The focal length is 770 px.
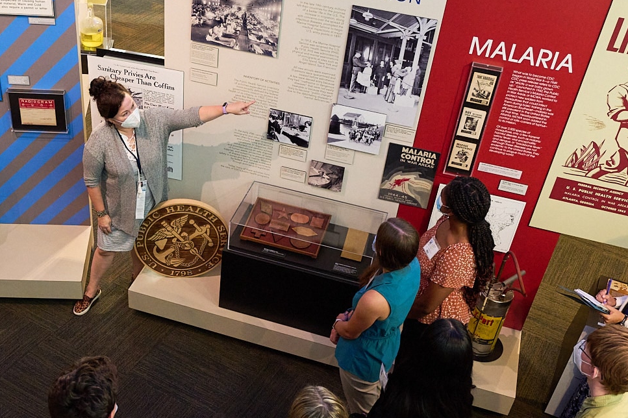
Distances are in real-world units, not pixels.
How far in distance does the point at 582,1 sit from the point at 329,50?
46.2 inches

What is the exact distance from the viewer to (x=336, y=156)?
14.8 feet

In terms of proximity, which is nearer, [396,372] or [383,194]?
[396,372]

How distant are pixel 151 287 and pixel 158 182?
68 cm

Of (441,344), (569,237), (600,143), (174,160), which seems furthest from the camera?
(569,237)

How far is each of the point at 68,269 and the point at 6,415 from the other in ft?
3.69

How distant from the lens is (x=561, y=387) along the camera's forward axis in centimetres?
433

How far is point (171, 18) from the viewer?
4.34m

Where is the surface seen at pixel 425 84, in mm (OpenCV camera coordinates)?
(543, -621, 4165)

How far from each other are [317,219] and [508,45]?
4.49 feet

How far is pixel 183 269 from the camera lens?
4.78 metres

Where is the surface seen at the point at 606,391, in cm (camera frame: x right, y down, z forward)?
(104, 67, 292)

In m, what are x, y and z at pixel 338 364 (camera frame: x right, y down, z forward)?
(0.11, 0.72, 3.55)

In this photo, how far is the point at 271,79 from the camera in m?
4.37

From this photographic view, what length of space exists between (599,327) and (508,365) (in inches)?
52.1

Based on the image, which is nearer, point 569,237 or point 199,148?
point 199,148

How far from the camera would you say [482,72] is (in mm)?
4047

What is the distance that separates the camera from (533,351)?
16.1 ft

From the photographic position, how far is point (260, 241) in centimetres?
446

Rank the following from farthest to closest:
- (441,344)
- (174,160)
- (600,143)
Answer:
1. (174,160)
2. (600,143)
3. (441,344)

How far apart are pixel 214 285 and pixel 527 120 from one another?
199cm

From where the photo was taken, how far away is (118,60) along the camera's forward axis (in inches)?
177
